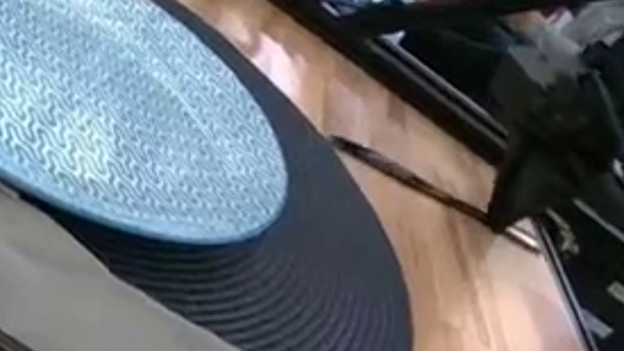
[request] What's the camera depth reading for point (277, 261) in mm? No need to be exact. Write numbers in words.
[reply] Three hundred twenty-four millimetres.
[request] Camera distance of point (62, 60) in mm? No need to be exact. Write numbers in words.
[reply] Three hundred twenty millimetres.
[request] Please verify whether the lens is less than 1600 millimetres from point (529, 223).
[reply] Yes.
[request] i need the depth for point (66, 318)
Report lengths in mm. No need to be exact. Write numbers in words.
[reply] Two hundred nine millimetres.
